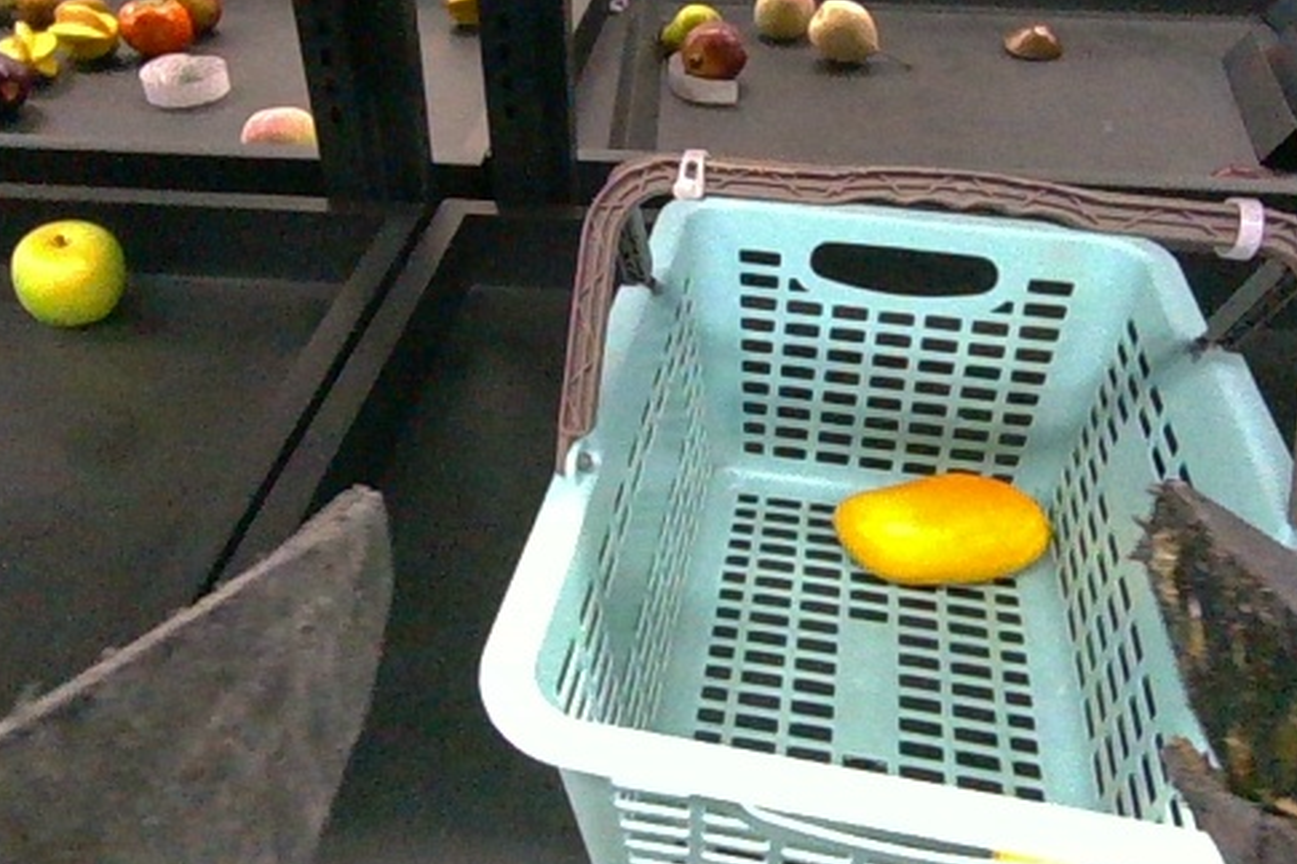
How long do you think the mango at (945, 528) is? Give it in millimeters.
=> I'd put the mango at (945, 528) at 121 millimeters.
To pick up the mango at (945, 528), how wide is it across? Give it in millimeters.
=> Around 63 millimeters across.
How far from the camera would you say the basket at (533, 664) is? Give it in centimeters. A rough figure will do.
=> Roughly 36 centimeters.
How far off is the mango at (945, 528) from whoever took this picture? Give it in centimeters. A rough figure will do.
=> The depth is 60 centimeters.
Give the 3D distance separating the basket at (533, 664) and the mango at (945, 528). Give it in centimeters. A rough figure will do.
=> Just about 32 centimeters.
